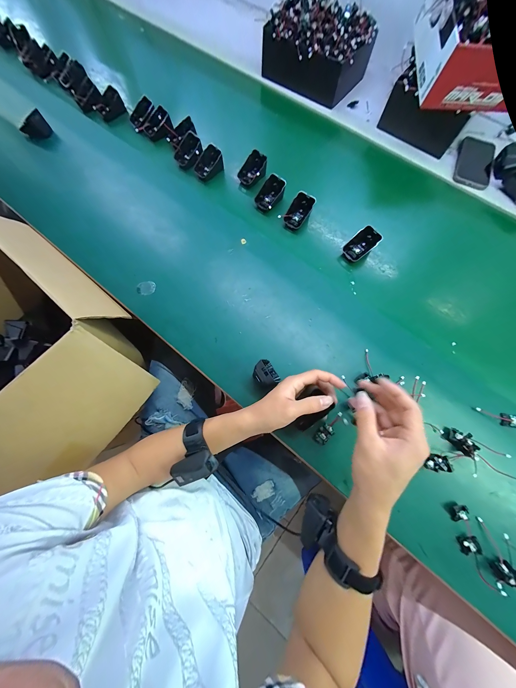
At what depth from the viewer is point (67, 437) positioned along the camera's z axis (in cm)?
38.9

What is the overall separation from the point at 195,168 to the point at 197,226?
0.153 m

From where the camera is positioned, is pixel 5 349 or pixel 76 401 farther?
pixel 5 349

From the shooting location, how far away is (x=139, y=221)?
1.704 ft

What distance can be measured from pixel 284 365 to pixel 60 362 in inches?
14.53

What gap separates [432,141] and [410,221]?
0.169 meters

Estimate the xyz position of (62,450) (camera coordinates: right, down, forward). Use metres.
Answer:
(-0.340, 0.185, 0.387)

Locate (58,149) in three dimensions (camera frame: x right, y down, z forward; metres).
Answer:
(-0.525, -0.510, 0.585)

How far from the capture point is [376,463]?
245 millimetres

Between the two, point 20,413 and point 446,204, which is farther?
point 446,204

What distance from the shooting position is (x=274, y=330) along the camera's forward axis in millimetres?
421

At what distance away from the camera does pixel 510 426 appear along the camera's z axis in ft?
1.210

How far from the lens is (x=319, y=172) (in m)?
0.704

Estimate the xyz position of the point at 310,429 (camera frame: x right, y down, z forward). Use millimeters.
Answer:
(89, 145, 377)

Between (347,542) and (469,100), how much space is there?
0.798 metres

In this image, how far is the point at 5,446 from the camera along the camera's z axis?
0.345 m

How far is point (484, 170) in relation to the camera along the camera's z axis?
0.529 metres

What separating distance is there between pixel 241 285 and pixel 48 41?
1458 mm

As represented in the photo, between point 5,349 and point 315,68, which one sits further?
point 5,349

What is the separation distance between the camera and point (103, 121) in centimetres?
58.3

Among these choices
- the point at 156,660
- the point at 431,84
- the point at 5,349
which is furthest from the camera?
the point at 5,349

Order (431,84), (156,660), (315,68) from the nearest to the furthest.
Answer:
(156,660), (431,84), (315,68)

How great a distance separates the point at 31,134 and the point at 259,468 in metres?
1.009
